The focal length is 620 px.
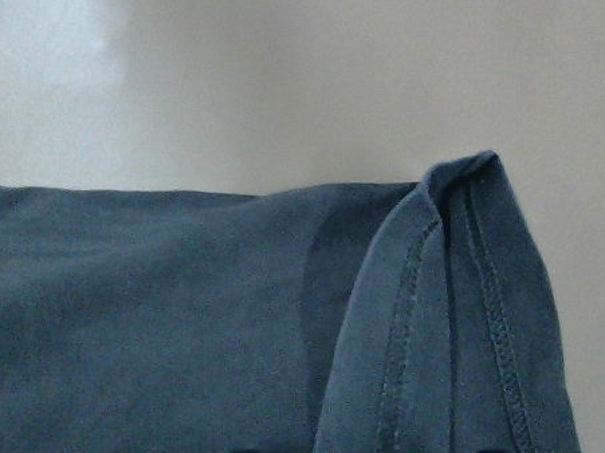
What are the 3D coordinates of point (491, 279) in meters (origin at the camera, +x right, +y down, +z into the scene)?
(0.058, 0.016, 0.189)

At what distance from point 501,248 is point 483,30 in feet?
0.514

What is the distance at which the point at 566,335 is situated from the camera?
7.61 inches

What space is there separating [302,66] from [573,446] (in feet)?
0.603

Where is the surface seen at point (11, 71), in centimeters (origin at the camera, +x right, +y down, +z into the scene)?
(-11.2, -5.9, 24.4)

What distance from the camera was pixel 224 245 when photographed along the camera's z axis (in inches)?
7.38

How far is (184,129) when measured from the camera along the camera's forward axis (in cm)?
23.8

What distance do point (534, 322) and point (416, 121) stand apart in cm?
10.6

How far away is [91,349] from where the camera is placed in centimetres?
16.9

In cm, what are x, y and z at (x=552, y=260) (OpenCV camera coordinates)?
(8.7, 1.2, 21.3)

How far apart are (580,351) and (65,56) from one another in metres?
0.220

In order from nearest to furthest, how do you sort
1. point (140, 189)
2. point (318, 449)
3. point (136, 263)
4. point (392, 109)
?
point (318, 449), point (136, 263), point (140, 189), point (392, 109)

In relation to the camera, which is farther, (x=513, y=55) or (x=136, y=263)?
(x=513, y=55)

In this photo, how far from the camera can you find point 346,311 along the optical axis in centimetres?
17.5

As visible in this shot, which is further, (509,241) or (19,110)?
(19,110)

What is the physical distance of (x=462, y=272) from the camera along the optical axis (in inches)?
7.50

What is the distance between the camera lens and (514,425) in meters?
0.169

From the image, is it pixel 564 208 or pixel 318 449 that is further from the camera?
pixel 564 208

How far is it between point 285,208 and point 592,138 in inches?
5.91

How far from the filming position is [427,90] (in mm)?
272

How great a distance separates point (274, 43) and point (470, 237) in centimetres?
13.8

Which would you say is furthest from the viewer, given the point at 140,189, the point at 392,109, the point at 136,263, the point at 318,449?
the point at 392,109

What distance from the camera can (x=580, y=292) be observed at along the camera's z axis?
0.205 meters
